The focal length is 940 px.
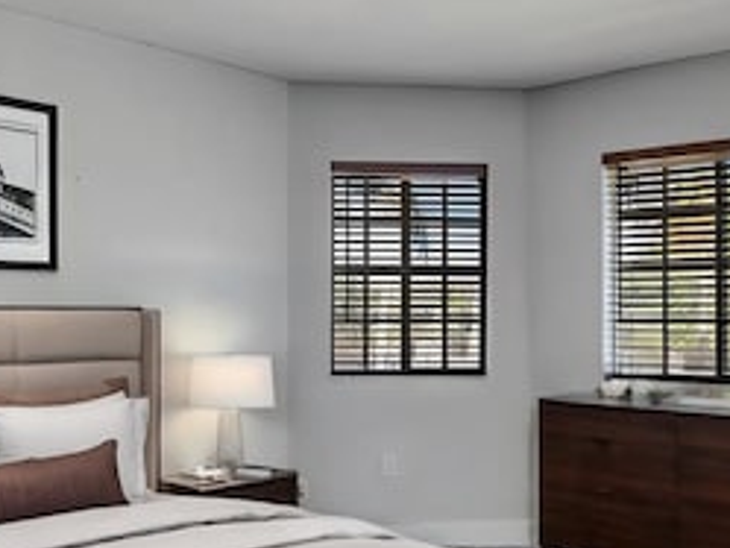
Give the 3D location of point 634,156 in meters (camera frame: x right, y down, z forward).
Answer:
(1.38, -0.59, 4.73)

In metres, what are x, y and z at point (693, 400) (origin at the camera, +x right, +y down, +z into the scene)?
(1.59, 0.61, 4.40)

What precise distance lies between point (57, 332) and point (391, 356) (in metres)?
1.83

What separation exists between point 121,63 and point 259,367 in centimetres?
148

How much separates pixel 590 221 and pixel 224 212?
1887mm

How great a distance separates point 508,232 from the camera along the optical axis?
5119 millimetres

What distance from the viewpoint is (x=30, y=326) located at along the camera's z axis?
3.83m

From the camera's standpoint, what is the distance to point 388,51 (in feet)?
14.4

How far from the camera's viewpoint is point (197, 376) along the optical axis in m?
4.23

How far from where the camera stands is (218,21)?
403 cm

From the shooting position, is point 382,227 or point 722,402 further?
point 382,227

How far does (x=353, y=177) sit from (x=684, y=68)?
179 centimetres

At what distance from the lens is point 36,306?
3947 millimetres

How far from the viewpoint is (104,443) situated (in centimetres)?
333

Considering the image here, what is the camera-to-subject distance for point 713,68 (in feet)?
14.6

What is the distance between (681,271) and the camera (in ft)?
15.1

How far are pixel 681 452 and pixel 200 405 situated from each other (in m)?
2.14

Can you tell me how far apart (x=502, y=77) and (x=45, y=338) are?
2582mm

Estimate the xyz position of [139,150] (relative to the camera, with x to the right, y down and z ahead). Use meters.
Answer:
(-1.01, -0.55, 4.34)
